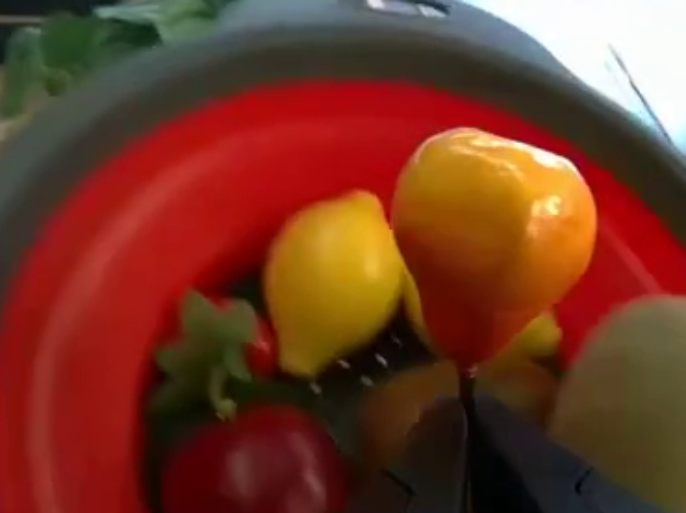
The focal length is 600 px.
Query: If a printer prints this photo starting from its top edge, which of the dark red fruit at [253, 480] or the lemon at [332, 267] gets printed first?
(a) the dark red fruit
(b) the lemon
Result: b
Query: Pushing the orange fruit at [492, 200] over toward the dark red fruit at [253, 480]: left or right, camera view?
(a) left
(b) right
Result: a
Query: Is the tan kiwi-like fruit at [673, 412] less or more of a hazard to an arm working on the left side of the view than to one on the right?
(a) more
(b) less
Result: b
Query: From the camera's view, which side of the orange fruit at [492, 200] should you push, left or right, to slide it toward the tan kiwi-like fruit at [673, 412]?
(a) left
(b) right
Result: a
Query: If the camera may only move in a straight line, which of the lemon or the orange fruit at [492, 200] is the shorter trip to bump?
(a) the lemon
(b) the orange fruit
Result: b
